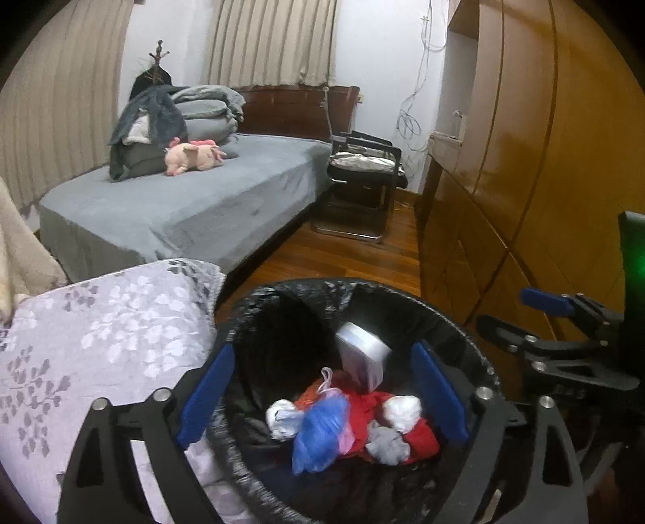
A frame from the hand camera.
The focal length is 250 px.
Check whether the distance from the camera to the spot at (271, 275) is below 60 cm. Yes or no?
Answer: no
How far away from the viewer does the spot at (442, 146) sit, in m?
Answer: About 1.302 m.
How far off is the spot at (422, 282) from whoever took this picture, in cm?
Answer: It's roughly 123.1 cm from the lens.
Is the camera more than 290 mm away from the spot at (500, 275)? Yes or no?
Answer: yes
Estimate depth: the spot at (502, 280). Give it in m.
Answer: I'd say 0.440 m.
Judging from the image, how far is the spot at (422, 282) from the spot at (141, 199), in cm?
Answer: Looks like 134.3 cm.
